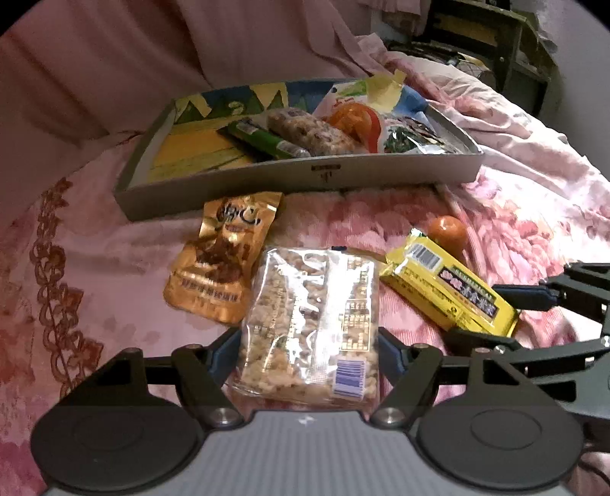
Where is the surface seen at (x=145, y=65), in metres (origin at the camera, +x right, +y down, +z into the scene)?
(-0.265, -0.326, 0.316)

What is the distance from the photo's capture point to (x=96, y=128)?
314mm

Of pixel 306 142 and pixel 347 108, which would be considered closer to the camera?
pixel 306 142

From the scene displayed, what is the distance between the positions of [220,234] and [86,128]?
0.37 m

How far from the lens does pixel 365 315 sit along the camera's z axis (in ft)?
0.46

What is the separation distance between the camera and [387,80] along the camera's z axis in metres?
0.36

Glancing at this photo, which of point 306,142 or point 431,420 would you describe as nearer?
point 431,420

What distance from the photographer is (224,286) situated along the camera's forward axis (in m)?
0.18

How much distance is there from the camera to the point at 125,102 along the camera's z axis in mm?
321

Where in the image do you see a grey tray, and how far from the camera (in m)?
[381, 172], 0.226 m

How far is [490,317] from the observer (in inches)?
6.20

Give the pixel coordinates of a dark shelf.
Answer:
(495,42)

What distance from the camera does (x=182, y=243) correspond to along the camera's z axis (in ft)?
0.64

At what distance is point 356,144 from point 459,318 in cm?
17.5

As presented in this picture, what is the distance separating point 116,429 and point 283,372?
0.09 m

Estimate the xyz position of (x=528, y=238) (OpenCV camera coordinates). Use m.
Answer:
(0.221, -0.027, 0.219)

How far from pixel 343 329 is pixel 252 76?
0.52 m

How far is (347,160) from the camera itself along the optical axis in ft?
0.69

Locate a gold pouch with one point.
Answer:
(217, 263)
